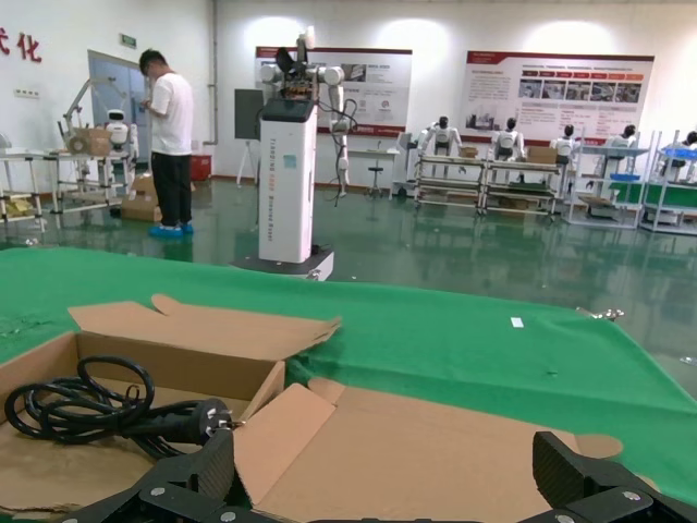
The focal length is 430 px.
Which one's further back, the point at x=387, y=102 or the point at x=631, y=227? point at x=387, y=102
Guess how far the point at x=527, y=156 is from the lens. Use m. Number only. 5.72
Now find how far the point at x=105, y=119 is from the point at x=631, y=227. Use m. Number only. 6.90
